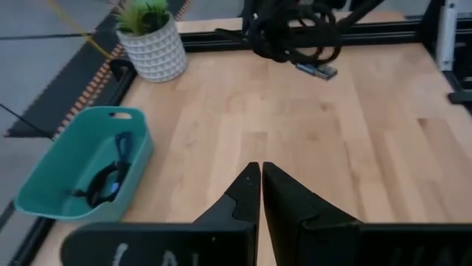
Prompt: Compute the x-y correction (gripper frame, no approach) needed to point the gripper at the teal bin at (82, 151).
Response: 0.301m to the left, then 0.125m down

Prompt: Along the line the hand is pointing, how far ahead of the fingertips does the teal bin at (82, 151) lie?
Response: 0.308m

